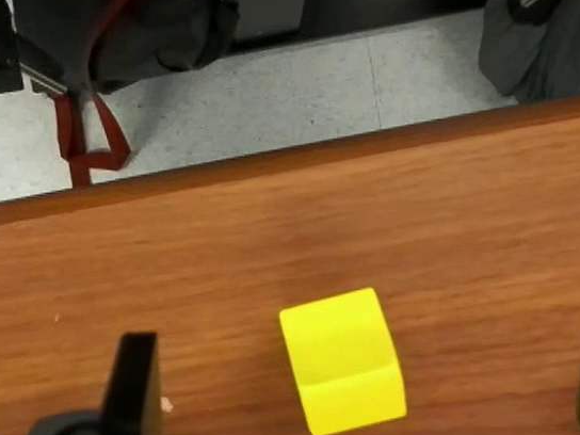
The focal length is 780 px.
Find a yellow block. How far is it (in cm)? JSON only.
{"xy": [340, 345], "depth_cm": 21.7}
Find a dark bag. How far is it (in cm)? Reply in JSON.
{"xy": [127, 15], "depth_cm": 76.3}
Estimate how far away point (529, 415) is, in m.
0.26
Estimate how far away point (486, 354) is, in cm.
26.2
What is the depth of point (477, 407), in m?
0.27
